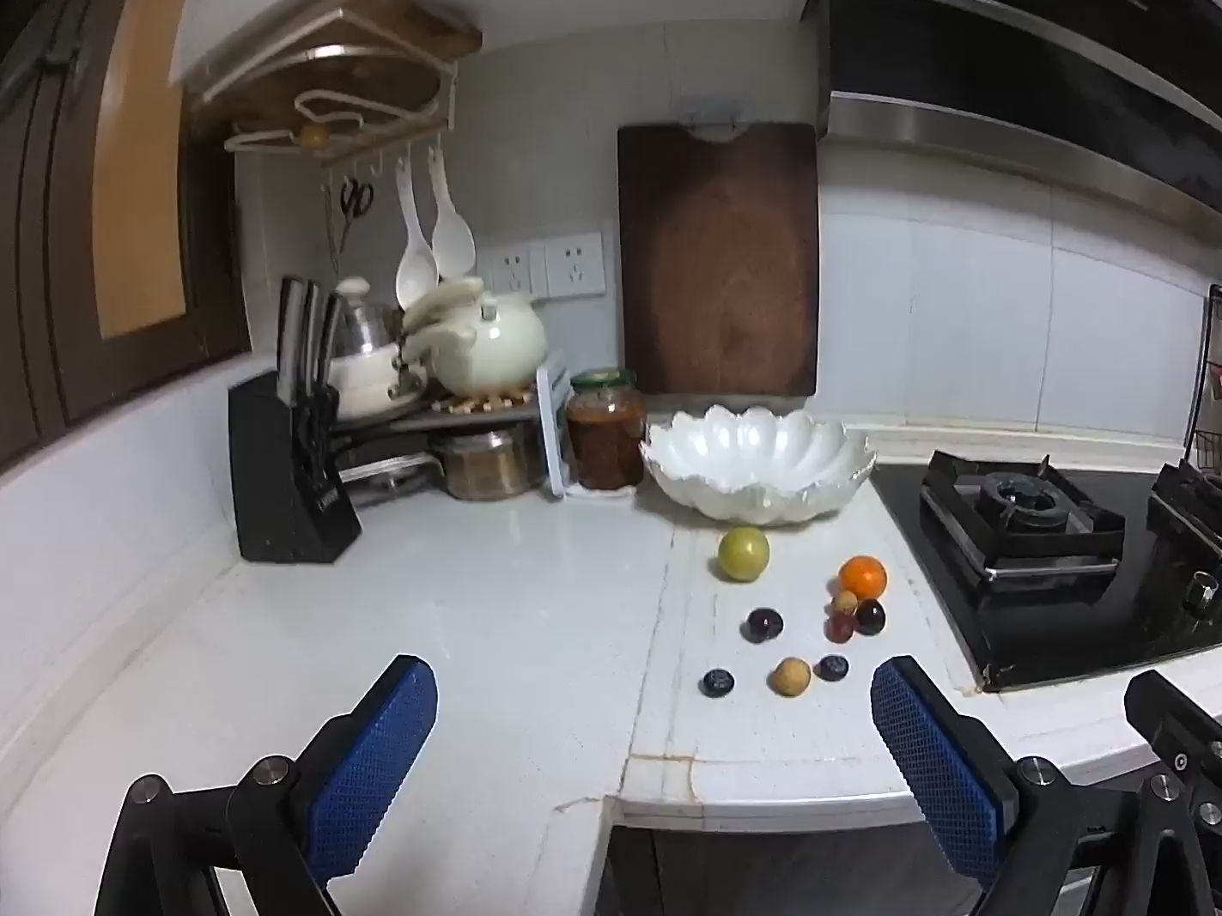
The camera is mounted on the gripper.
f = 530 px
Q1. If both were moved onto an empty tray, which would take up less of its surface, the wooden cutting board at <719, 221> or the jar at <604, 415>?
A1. The jar.

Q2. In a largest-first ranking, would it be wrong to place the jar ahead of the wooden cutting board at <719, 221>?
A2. Yes.

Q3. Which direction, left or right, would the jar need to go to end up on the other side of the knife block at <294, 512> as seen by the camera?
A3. Left.

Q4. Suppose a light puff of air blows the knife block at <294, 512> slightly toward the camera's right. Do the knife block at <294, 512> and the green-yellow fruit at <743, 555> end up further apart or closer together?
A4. Closer together.

